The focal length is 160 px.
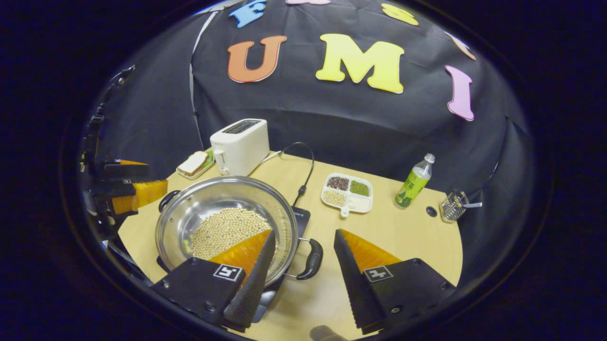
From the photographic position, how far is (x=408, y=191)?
381mm

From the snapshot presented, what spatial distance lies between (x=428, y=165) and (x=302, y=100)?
21.07 inches

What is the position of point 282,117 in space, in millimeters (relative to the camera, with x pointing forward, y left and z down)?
(634, 102, -288)

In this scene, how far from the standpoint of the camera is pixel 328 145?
0.67m

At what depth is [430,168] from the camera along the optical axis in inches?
12.86

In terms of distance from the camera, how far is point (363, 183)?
1.673ft

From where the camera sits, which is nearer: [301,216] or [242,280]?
[242,280]

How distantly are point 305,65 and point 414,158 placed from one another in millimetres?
666

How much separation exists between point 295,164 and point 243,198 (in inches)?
12.70

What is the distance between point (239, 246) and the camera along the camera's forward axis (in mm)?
107

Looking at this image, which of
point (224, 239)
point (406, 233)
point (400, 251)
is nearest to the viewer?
point (224, 239)

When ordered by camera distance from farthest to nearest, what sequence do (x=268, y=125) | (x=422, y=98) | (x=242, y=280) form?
1. (x=268, y=125)
2. (x=422, y=98)
3. (x=242, y=280)

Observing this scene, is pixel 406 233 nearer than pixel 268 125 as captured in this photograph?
Yes

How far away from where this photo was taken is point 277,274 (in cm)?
14.3

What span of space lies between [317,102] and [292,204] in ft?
1.51

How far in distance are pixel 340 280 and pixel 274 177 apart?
41.0 centimetres

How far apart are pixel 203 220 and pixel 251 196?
128 mm

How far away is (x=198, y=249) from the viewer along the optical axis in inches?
8.00

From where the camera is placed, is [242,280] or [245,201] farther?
[245,201]

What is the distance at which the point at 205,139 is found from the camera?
32.06 inches

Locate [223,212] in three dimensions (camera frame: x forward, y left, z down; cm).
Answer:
(28.9, 17.8, 9.6)

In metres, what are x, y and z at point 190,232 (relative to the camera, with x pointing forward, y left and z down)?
(0.227, 0.236, 0.138)

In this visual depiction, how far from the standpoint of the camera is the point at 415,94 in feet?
1.36
